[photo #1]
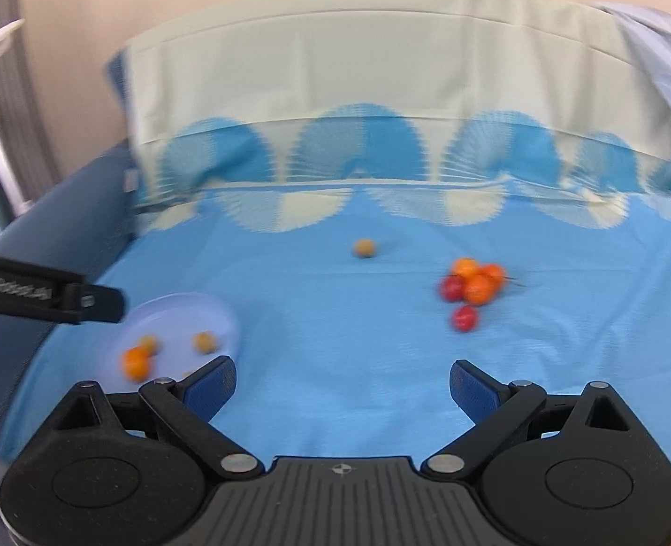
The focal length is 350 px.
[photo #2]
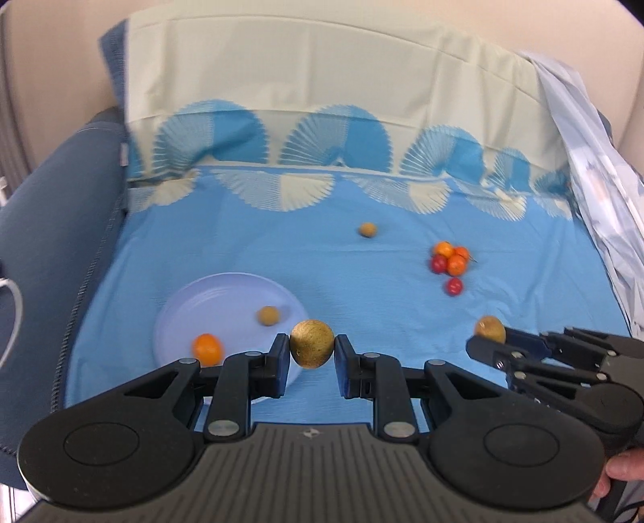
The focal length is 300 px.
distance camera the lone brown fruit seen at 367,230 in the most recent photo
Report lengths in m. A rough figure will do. It's roughly 0.52 m from the lens.
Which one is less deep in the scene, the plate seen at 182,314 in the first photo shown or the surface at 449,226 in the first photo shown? The plate seen at 182,314 in the first photo shown is nearer the lens.
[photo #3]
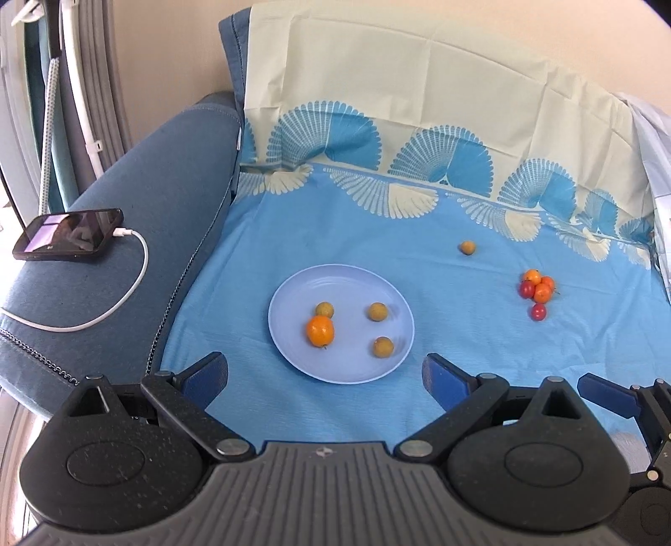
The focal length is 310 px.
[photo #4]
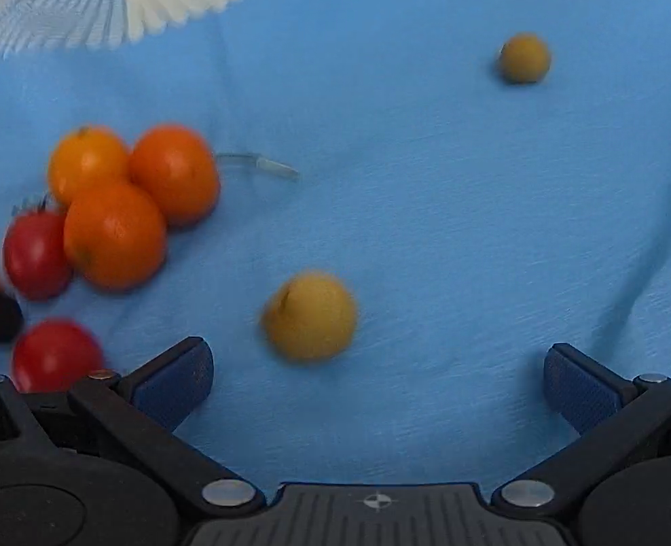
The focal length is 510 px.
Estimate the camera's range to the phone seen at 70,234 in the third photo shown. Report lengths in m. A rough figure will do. It's 0.25 m away.
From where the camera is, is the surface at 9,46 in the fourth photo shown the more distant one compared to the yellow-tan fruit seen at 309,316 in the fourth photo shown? yes
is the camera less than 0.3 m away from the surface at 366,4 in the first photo no
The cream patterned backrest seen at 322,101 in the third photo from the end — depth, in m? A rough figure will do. Depth: 0.57 m.
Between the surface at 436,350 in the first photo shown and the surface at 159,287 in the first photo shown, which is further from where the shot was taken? Probably the surface at 159,287 in the first photo shown.
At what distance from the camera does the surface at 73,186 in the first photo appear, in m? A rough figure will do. It's roughly 0.53 m from the lens.
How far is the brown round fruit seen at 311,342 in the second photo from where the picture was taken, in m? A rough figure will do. Depth: 0.14 m.
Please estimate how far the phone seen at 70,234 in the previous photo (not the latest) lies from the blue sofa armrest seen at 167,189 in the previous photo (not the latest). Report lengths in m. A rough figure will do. roughly 0.16 m
